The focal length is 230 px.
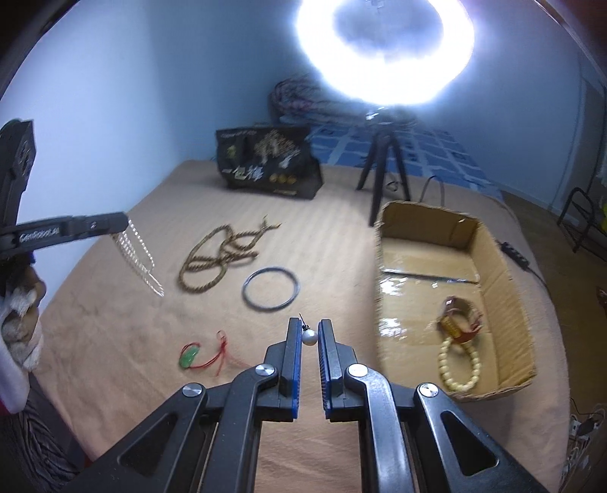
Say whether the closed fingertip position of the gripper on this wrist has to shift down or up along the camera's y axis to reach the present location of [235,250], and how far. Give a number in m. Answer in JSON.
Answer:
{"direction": "up", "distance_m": 0.056}

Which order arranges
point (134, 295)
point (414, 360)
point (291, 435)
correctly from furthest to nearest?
1. point (134, 295)
2. point (414, 360)
3. point (291, 435)

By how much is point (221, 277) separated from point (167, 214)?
0.27m

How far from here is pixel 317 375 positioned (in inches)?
8.29

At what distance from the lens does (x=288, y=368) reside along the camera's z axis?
81mm

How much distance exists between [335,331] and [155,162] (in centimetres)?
66.7

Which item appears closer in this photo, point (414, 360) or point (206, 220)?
point (414, 360)

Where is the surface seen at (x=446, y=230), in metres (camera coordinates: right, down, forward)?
(0.218, -0.052, 0.311)

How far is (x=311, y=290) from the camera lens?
287 mm

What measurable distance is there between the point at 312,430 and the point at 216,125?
3.050 feet

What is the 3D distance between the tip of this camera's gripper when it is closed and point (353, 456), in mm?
141

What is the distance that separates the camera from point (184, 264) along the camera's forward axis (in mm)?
324

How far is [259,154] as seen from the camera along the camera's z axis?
1.394 ft

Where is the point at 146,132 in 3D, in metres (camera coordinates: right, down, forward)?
(-0.445, -0.368, 0.463)

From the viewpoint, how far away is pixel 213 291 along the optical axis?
0.957 feet

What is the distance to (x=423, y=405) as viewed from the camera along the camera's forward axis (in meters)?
0.06

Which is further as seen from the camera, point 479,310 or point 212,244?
point 212,244

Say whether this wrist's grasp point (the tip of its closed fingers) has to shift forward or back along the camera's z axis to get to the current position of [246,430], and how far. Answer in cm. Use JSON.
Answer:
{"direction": "back", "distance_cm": 7.8}

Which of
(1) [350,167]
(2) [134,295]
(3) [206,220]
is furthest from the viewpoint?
(1) [350,167]

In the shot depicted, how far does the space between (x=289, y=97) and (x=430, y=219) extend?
1.01 meters

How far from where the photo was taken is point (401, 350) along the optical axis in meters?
0.21

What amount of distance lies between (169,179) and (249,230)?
1.385ft

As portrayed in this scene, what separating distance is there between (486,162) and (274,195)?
1.65 meters

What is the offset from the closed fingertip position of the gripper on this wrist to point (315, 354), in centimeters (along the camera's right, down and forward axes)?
(0.9, 5.6, 9.8)

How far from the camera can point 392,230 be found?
336 mm

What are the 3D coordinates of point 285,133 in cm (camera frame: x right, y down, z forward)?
(-3.6, -23.7, 37.8)
